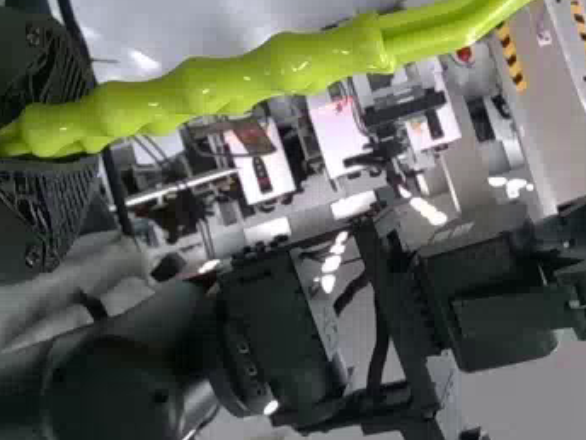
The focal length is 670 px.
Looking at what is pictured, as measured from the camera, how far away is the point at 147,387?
1.113ft

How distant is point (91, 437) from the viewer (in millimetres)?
339

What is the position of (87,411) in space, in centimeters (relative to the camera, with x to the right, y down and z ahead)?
(-9.9, 9.2, 34.0)

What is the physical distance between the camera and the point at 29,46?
17.9 centimetres

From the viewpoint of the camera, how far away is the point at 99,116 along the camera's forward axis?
0.562ft

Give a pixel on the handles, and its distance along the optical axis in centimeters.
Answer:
(273, 63), 16.1 centimeters

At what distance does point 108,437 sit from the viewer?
0.34m

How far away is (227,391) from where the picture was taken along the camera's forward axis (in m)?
0.35

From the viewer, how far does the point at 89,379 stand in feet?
1.12

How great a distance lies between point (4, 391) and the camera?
1.169 feet

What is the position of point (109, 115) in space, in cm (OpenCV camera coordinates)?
(-4.6, -2.7, 17.0)
